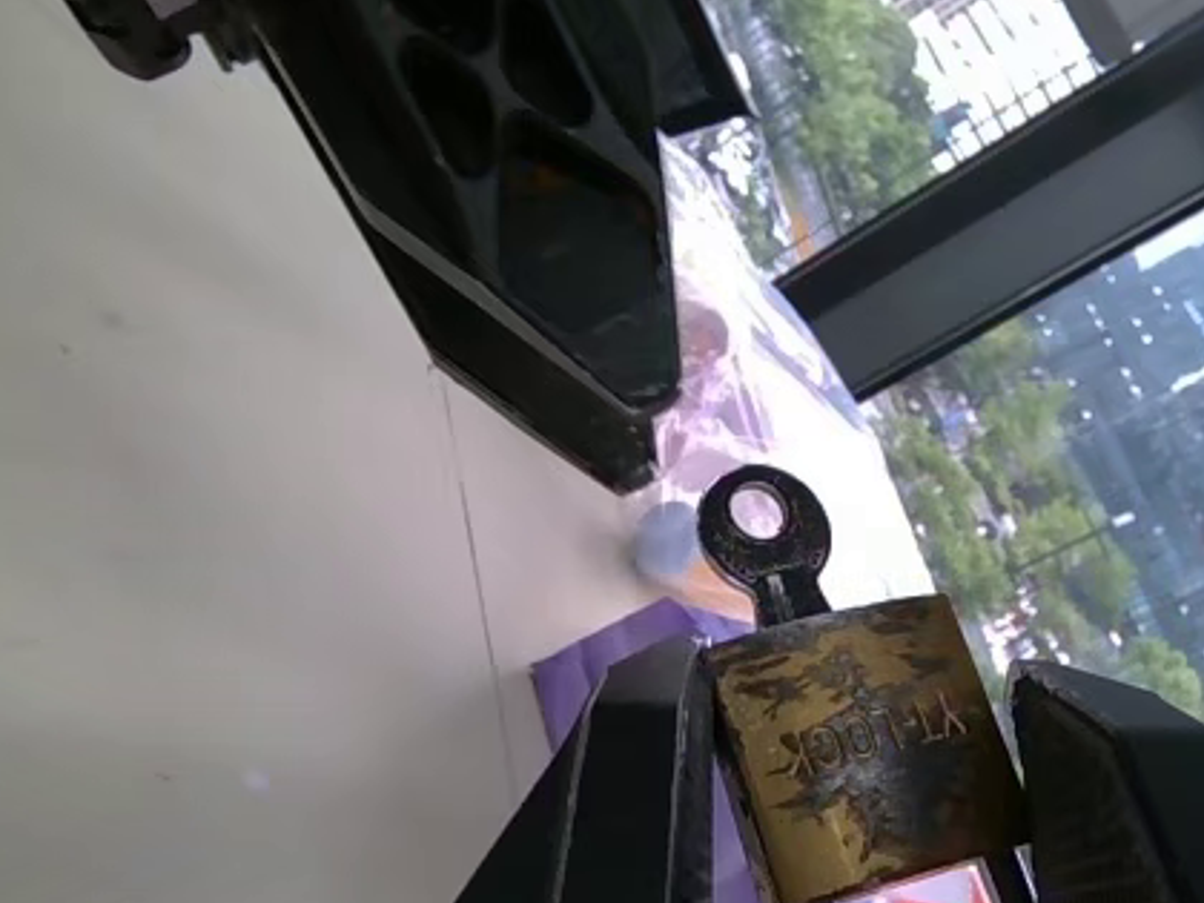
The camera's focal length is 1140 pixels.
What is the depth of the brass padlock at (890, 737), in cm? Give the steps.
Actual size ≈ 2.4 cm
Endpoints: (734, 783), (990, 709)
Apparent size = √((990 - 734)² + (783 - 709)²) = 266 px
Distance = focal length · actual size / apparent size = 1140 · 2.4 / 266 = 10.3 cm
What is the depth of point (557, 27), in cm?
9.3
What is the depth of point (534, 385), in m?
0.107
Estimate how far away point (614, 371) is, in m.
0.103
